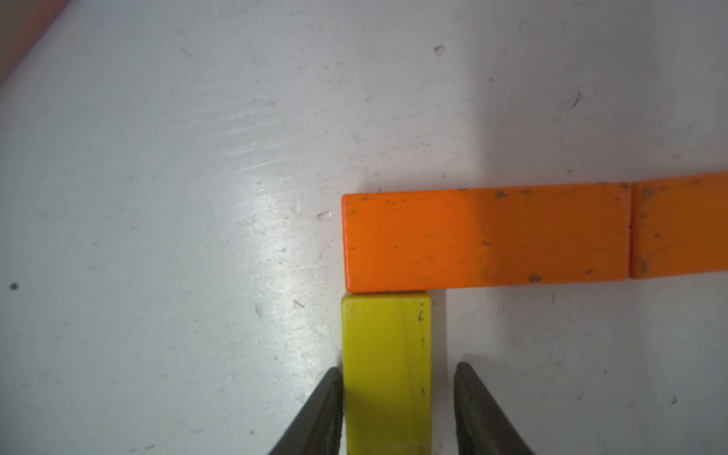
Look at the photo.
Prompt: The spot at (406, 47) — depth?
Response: 8.5cm

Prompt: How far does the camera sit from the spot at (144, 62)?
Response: 8.5cm

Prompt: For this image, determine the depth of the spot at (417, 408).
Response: 7.8cm

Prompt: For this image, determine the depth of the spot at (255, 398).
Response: 9.3cm

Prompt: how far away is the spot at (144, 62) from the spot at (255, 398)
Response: 11.5cm

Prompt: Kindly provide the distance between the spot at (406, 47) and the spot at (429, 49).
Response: 0.8cm

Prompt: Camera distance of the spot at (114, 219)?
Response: 8.9cm

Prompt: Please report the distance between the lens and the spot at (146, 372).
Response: 9.3cm

